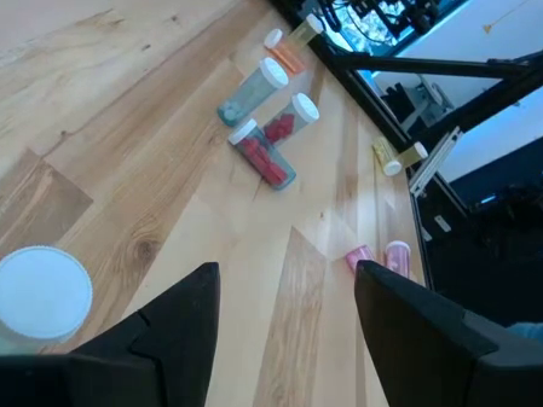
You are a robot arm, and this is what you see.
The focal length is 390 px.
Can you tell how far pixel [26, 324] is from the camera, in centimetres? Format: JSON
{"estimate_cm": 9.2}
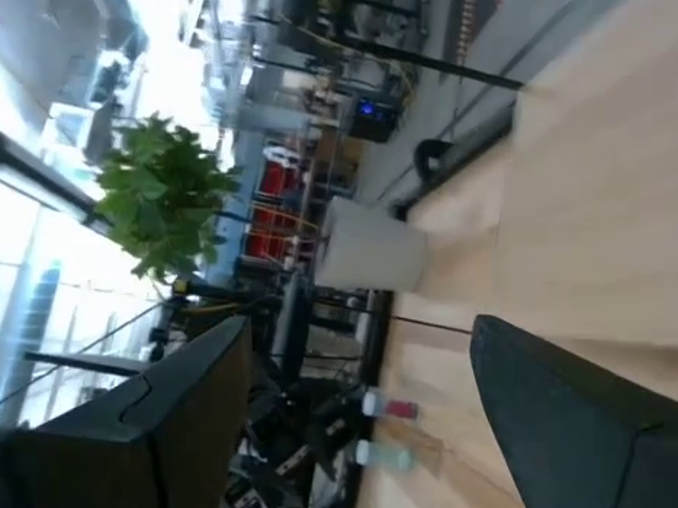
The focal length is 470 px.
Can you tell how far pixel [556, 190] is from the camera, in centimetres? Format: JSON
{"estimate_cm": 32.5}
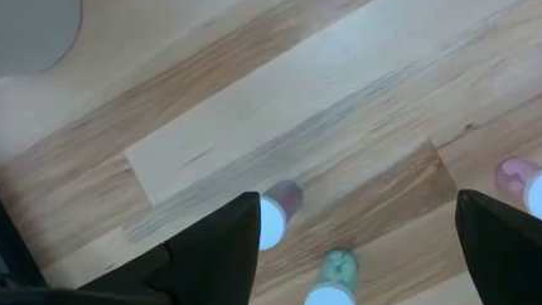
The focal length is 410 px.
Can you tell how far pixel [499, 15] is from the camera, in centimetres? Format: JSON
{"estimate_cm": 22.2}
